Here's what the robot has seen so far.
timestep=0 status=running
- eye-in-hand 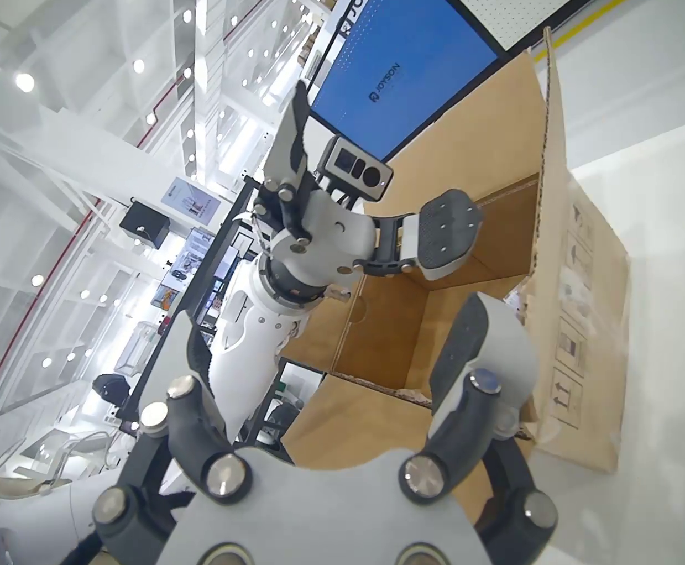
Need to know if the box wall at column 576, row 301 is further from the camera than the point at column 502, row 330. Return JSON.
{"value": true}
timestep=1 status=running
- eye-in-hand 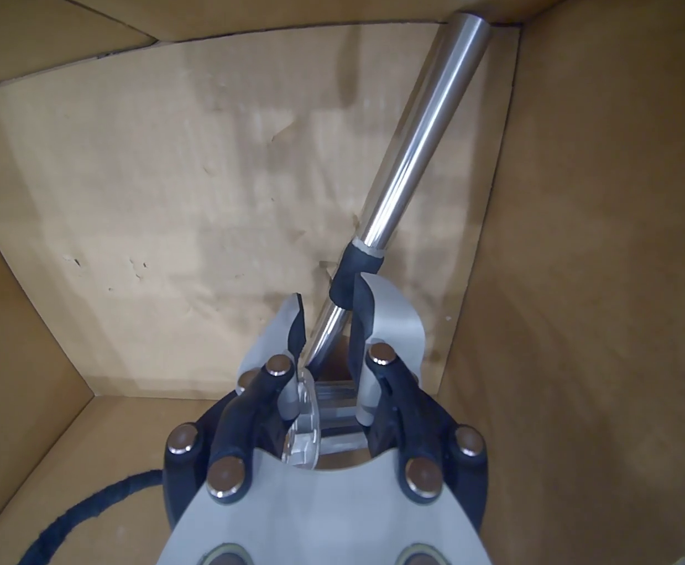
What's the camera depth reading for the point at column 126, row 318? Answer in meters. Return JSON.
{"value_m": 0.196}
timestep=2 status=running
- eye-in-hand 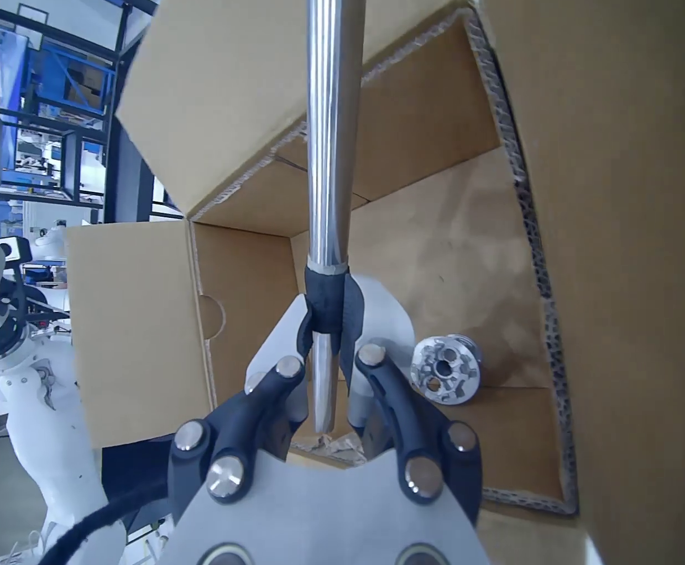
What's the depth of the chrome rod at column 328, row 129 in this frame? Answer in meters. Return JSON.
{"value_m": 0.085}
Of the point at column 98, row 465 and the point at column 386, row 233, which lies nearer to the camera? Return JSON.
{"value": "point at column 386, row 233"}
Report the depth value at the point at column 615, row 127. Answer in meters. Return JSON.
{"value_m": 0.087}
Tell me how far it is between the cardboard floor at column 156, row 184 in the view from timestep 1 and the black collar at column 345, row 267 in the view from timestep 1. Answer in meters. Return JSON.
{"value_m": 0.122}
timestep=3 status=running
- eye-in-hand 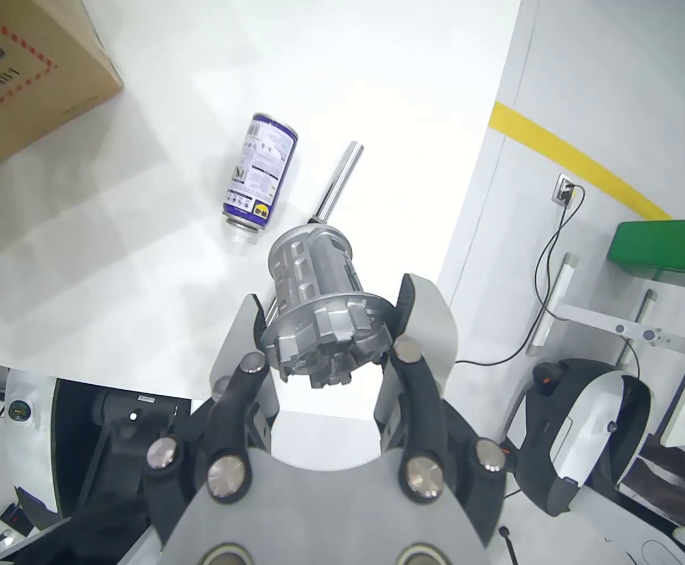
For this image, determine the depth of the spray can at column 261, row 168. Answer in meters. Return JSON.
{"value_m": 0.239}
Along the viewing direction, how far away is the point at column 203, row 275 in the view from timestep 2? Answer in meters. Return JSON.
{"value_m": 0.296}
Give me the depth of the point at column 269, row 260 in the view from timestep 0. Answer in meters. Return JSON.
{"value_m": 0.243}
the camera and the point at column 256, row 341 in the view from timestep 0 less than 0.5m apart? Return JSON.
{"value": true}
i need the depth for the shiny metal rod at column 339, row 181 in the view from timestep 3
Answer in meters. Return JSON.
{"value_m": 0.292}
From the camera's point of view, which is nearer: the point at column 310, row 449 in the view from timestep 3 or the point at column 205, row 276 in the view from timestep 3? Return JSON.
{"value": "point at column 205, row 276 in the view from timestep 3"}
